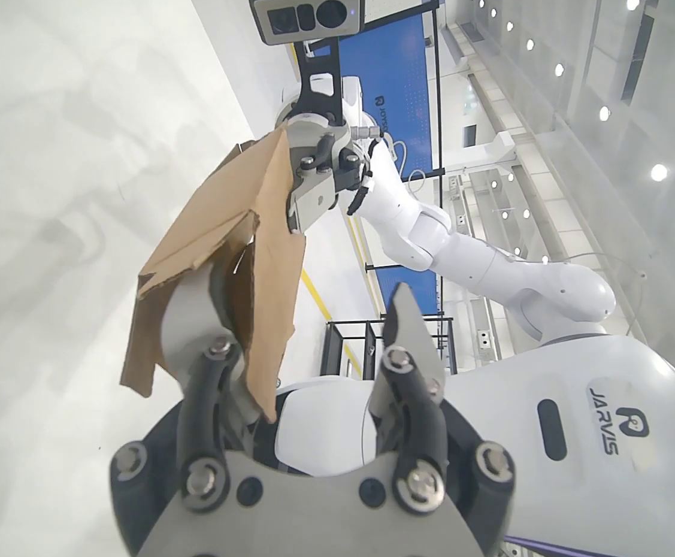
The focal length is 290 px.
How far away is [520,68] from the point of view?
17.496ft

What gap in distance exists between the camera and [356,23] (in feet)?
0.567

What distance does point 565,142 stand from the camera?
4919mm

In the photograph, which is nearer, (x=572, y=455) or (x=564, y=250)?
(x=572, y=455)

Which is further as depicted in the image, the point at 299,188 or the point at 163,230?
the point at 163,230

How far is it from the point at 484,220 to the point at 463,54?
3.254 metres

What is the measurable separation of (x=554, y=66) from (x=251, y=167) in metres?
6.589

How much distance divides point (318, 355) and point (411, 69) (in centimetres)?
255.0

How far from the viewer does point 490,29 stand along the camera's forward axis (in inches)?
224.30

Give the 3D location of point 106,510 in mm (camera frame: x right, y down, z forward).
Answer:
(-224, 226, 236)

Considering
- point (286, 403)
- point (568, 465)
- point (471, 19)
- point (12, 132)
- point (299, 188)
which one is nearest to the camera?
point (299, 188)

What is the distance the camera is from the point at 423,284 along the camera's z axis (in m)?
4.363

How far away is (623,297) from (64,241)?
20.636ft

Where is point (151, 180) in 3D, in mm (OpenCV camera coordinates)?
(-227, -121, 333)

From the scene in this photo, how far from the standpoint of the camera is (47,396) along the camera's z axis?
0.675ft

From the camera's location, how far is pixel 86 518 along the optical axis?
217mm

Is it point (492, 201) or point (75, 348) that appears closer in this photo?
point (75, 348)

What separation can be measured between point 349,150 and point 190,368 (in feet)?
0.588

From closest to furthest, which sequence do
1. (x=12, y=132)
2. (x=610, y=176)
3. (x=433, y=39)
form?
(x=12, y=132) → (x=433, y=39) → (x=610, y=176)

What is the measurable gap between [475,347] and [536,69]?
485.9 cm

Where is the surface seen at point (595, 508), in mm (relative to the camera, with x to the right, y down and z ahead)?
(271, 238, 278)

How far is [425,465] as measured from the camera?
60mm

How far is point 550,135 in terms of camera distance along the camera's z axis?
5.099m
